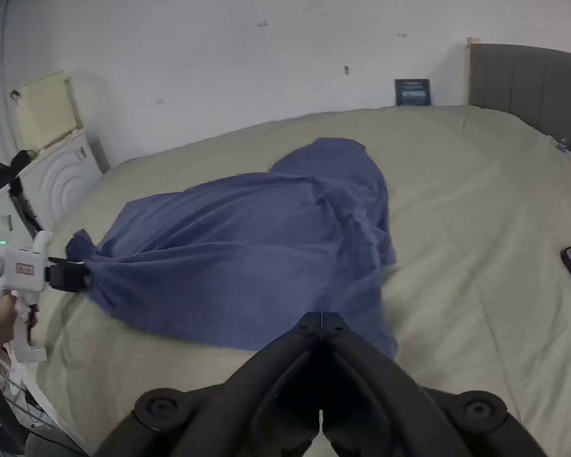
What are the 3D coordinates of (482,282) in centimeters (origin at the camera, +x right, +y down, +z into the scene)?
(20.8, 6.4, 18.1)

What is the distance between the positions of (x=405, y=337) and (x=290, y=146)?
1.821 ft

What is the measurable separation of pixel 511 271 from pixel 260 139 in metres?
0.764

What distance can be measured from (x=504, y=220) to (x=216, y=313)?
393 millimetres

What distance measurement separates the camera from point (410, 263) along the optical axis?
232 millimetres

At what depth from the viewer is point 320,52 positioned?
0.799m

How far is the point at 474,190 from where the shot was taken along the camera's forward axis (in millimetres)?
284

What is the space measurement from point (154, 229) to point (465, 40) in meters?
1.376

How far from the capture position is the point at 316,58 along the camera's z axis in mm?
821

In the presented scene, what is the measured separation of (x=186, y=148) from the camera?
0.976 meters

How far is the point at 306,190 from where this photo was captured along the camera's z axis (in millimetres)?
372

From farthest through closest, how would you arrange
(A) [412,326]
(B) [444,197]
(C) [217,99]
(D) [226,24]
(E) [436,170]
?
(C) [217,99]
(D) [226,24]
(E) [436,170]
(B) [444,197]
(A) [412,326]

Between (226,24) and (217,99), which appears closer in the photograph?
(226,24)

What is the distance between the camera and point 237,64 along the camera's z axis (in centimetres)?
87.6

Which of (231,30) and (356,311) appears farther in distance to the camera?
(231,30)

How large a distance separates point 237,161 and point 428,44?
0.988m

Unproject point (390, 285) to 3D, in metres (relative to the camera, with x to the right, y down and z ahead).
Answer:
(0.109, 0.062, 0.221)

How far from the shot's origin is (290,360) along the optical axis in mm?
71

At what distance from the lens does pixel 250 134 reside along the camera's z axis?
2.864 feet

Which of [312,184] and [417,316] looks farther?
[312,184]

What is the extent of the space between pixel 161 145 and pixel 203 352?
4.315 feet

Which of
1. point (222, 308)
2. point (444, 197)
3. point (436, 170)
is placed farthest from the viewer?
point (436, 170)

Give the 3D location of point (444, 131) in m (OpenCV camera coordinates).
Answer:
(0.429, -0.269, 0.490)
